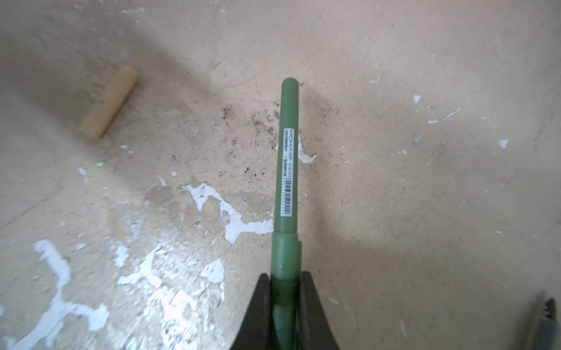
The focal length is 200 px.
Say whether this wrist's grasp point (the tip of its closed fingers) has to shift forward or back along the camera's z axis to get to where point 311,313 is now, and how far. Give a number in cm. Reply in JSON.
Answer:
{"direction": "back", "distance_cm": 2.7}

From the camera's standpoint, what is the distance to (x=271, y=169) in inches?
5.75

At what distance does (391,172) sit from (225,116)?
0.133 m

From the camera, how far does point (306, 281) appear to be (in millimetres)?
83

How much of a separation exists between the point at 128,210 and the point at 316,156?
0.139 metres

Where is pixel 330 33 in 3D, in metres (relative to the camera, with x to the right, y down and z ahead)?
(0.046, -0.120, 0.180)

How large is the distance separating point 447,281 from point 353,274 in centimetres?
6.0

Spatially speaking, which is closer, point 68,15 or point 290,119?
point 290,119

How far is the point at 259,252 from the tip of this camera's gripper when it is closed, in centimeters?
3.9

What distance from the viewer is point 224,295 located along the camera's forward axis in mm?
125

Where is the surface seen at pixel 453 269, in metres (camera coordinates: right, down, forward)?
(0.114, 0.059, 0.129)

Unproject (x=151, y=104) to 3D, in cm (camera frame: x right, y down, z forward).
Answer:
(-10.4, -5.3, 16.0)

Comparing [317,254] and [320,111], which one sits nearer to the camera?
[317,254]

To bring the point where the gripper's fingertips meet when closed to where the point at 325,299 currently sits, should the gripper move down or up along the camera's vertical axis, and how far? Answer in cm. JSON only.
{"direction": "down", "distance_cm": 2.4}

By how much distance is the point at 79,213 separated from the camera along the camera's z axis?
0.137 meters

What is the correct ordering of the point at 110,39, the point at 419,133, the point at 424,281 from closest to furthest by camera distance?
the point at 424,281, the point at 419,133, the point at 110,39

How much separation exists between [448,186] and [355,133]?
76 millimetres

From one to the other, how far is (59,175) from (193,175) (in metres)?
0.098

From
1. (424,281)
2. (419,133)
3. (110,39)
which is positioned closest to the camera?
(424,281)

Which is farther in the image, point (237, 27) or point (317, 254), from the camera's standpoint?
point (237, 27)

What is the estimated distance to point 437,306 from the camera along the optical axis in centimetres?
12.4

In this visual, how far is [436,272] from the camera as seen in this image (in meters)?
0.129

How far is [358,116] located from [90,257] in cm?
21.2

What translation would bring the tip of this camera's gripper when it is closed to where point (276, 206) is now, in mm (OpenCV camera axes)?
(0, -36, 2)

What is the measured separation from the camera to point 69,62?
6.70 inches

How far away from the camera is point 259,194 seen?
0.141 m

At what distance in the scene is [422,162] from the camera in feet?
0.486
